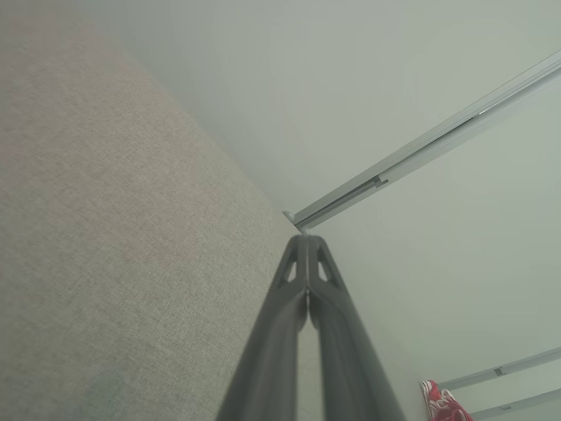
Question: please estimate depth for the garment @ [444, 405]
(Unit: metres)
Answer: 0.483

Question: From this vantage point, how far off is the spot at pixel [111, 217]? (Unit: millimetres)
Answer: 206

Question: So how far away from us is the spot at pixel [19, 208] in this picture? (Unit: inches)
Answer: 6.6

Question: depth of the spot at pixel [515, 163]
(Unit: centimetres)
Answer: 65.1

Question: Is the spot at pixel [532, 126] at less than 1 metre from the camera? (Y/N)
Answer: Y

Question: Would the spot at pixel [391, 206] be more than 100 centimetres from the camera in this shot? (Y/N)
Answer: N

